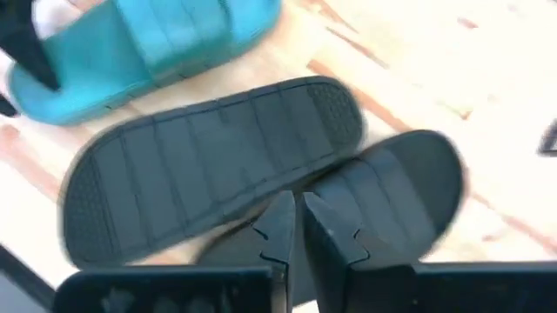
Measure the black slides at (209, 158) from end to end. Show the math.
Actual size: about 24.4 cm
Edges: (61, 219), (355, 99)
Size in the image = sqrt((355 - 61)^2 + (219 - 99)^2) = 318 px
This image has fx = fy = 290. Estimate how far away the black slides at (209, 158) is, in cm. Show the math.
Distance = focal length * actual size / size in the image = 290 * 24.4 / 318 = 22.3 cm
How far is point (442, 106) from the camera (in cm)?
27.0
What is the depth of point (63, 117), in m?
0.244
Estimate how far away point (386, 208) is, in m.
0.205
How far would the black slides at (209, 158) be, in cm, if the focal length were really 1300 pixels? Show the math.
Distance = focal length * actual size / size in the image = 1300 * 24.4 / 318 = 99.7 cm
